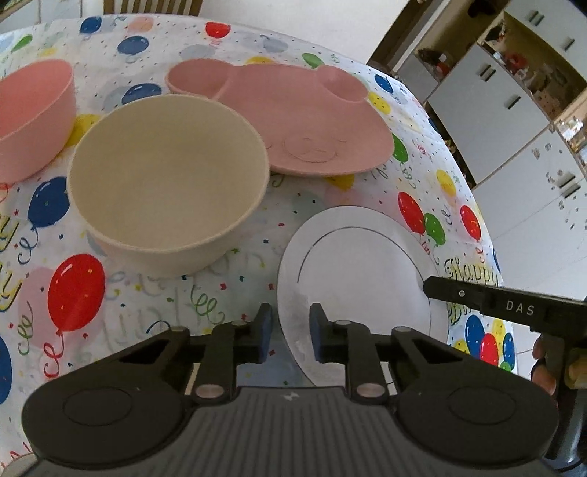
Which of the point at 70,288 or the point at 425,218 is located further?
the point at 425,218

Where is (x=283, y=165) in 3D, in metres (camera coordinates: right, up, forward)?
(-0.006, 0.062, 0.209)

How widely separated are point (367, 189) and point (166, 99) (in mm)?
196

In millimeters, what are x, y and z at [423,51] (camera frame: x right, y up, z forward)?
(1366, 1986, 2059)

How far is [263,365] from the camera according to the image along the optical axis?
0.157 m

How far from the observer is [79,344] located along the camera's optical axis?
119 mm

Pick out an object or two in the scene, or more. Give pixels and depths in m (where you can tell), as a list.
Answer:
- white plate [367, 272]: 0.204 m
- pink bowl [33, 109]
- cream bowl [165, 177]: 0.176 m
- pink bear-shaped divided plate [305, 117]: 0.276 m

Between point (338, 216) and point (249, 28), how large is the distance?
0.358 m

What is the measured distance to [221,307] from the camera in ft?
0.536

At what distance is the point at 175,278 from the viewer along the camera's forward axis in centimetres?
16.1

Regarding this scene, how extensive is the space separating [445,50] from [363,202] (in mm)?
2984

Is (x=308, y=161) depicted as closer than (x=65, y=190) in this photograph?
No

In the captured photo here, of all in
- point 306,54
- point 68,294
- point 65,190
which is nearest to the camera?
point 68,294

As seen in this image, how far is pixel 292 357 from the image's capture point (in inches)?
6.51

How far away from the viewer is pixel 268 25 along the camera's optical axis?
849mm

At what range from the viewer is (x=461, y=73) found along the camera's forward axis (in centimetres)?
166.4

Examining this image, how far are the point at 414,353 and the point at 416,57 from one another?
3114 millimetres

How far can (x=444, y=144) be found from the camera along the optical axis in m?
0.394
